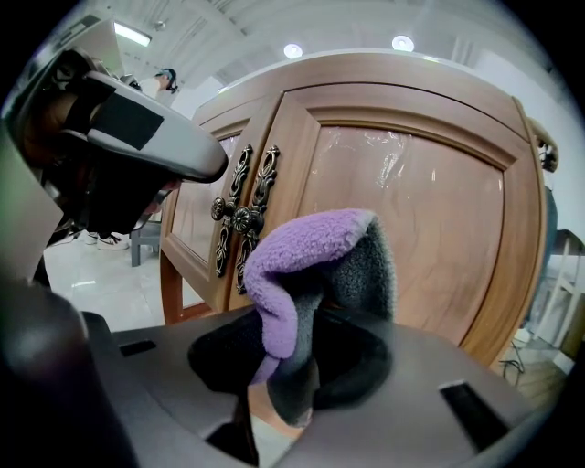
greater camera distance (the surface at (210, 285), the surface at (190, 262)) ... surface at (190, 262)
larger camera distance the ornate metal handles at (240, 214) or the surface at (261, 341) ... ornate metal handles at (240, 214)
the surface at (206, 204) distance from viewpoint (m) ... 0.171
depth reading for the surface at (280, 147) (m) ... 0.112
